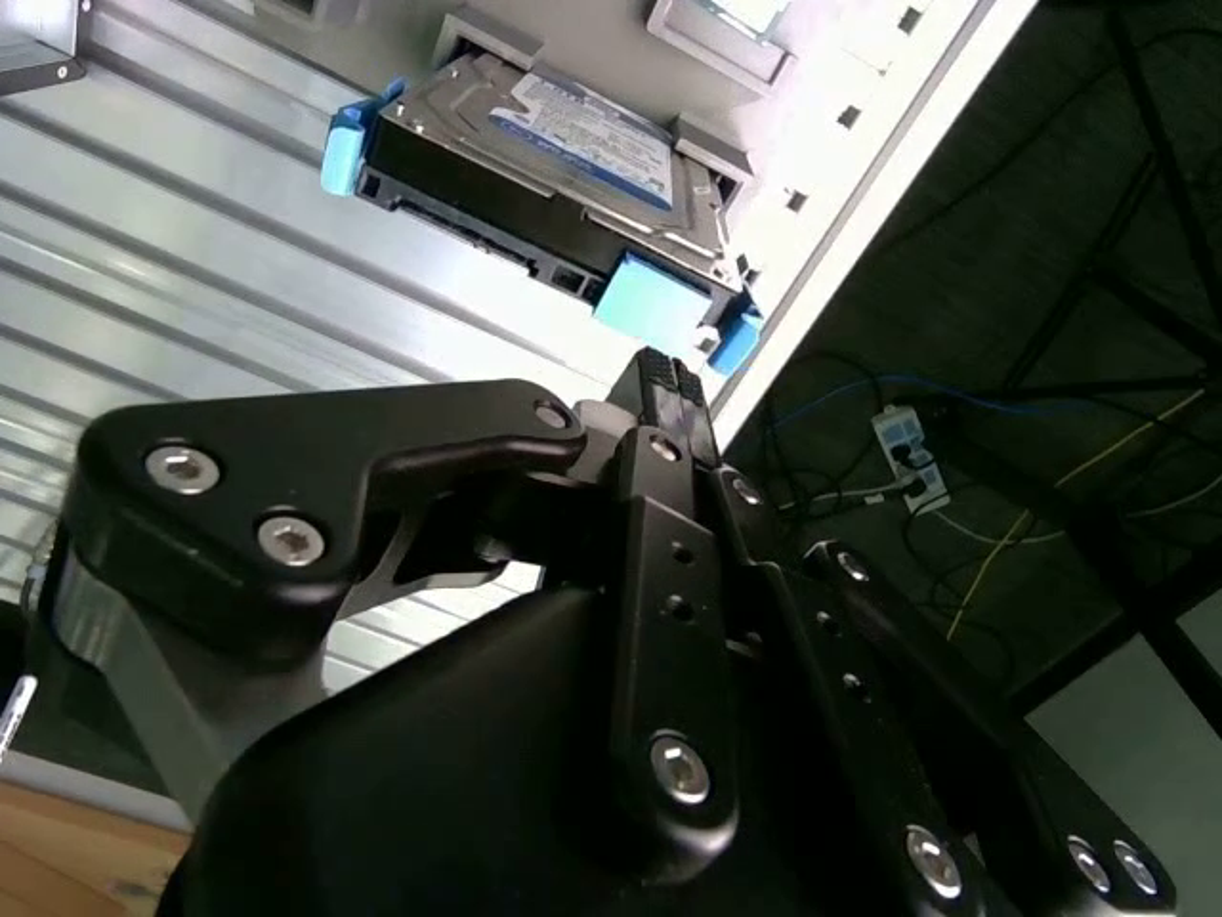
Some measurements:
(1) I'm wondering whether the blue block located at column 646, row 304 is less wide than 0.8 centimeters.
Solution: nope
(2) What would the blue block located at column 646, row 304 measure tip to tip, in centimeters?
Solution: I'd guess 2.6 centimeters.
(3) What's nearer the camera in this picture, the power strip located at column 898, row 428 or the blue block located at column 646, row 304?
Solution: The blue block, by the look of it.
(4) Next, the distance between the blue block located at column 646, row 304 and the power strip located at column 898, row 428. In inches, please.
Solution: Around 49.1 inches.
